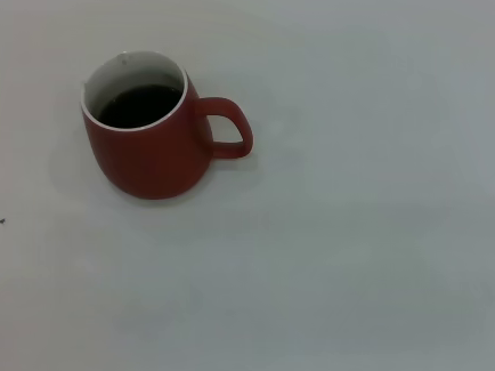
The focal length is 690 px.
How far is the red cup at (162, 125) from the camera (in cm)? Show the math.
True span ~ 11.5 cm
Opposite edges: (120, 53), (196, 182)
Apparent span = sqrt((196 - 120)**2 + (182 - 53)**2) = 150 px
Distance from the camera = focal length * true span / apparent span = 690 * 11.5 / 150 = 52.9 cm
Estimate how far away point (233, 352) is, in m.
0.50
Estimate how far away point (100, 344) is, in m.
0.51
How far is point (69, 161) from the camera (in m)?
0.59
